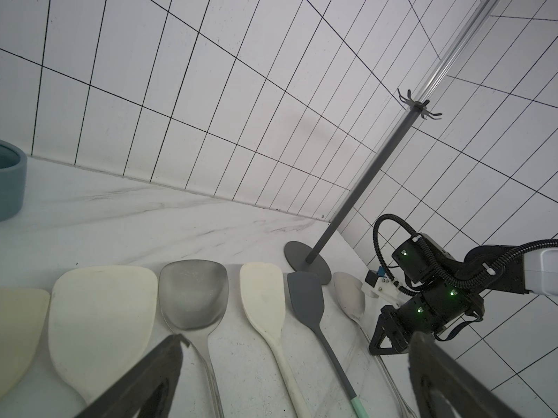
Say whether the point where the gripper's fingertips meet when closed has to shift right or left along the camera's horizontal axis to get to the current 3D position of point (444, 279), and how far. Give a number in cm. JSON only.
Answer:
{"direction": "right", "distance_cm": 25.2}

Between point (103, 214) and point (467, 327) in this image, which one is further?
point (467, 327)

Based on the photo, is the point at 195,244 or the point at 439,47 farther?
the point at 439,47

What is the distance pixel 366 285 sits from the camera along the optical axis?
48.3cm

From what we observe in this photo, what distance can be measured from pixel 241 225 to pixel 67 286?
35.5 centimetres

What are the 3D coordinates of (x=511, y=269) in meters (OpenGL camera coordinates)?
(0.311, -0.076, -0.302)

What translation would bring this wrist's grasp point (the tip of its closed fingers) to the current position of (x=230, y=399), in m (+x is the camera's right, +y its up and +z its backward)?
(-0.059, -0.157, -0.179)

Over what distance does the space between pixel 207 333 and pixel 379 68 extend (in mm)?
743

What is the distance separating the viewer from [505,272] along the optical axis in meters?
0.305

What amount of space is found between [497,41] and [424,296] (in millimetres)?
727

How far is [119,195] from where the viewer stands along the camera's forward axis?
43.2 cm

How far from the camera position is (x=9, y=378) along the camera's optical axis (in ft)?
0.628

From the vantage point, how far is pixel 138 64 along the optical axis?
42.2 centimetres

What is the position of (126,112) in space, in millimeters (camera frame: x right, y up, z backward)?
(-287, 170, -453)

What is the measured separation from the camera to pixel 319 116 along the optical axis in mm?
664

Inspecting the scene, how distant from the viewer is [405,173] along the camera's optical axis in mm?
784

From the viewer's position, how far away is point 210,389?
27.0 cm

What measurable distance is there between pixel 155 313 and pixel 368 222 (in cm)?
74.7

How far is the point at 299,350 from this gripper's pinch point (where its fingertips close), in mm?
328

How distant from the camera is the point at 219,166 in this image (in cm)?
61.0

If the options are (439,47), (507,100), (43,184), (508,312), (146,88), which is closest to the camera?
(43,184)

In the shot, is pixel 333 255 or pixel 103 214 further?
pixel 333 255

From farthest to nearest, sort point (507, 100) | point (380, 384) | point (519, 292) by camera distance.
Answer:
point (507, 100) > point (380, 384) > point (519, 292)

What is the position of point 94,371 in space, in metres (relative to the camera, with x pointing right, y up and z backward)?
(-0.169, -0.140, -0.221)

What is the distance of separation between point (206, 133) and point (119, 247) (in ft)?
0.981

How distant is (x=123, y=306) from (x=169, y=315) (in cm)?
5.3

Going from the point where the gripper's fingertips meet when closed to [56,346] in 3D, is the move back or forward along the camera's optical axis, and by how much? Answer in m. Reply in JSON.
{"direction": "forward", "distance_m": 0.120}
